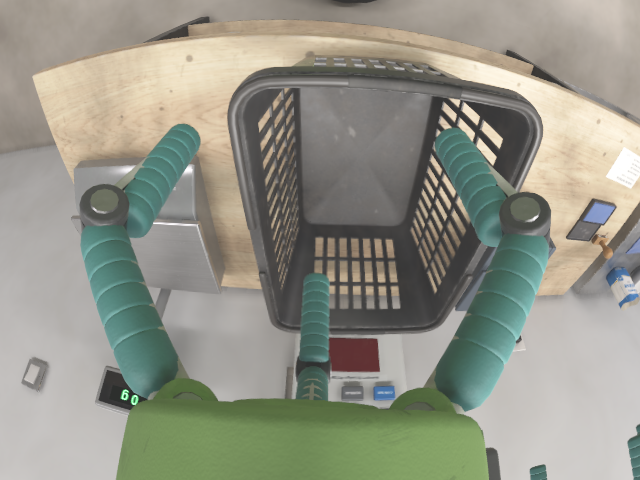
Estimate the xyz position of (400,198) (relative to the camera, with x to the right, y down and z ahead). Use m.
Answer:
(0.159, -0.082, 0.603)

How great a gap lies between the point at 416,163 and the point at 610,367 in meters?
1.011

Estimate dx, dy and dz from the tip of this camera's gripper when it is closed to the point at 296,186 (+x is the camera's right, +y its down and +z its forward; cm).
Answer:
(-4.0, -7.6, 41.7)

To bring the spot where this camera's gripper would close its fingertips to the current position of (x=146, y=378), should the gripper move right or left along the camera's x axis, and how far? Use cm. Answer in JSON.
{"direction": "left", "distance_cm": 3.3}

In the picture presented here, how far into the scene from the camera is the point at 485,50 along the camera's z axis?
35.16 inches

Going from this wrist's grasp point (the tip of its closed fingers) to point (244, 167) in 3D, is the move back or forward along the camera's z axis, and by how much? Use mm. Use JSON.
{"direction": "forward", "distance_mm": 155}

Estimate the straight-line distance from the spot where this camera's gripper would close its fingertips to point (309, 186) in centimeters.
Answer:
46.8

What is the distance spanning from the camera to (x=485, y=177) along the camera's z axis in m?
0.079

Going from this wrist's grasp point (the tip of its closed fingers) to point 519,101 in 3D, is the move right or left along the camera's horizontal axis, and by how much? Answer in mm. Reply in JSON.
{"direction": "right", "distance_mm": 176}

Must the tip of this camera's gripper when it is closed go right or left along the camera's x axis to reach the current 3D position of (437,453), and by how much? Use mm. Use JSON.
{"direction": "right", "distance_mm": 18}

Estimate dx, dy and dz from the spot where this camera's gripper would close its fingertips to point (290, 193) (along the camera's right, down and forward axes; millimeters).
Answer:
(-46, -56, 367)

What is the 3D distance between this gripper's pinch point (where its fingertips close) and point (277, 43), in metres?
0.384

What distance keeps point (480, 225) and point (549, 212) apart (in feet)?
0.062

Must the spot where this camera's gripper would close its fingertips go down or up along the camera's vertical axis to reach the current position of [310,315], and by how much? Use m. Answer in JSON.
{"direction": "down", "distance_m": 0.055}

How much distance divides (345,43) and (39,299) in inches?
45.32

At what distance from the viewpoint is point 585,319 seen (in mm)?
816

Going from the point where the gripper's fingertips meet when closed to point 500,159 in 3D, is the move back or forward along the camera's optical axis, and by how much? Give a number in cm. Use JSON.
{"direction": "forward", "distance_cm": 17.3}

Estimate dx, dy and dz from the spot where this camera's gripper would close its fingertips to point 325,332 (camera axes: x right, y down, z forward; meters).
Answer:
(0.004, 0.063, 0.016)

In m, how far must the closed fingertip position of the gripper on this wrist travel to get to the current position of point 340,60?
0.376

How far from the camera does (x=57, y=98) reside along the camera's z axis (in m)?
0.420
